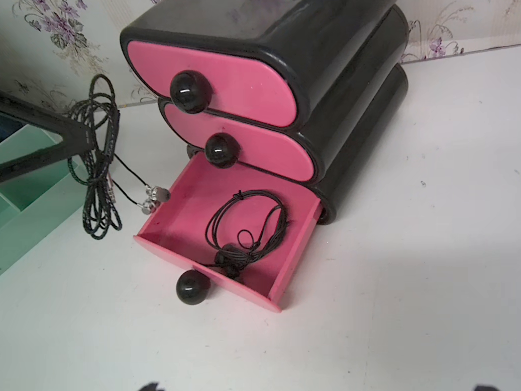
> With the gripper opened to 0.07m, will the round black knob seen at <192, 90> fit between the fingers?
yes
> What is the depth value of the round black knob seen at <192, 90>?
25.6cm
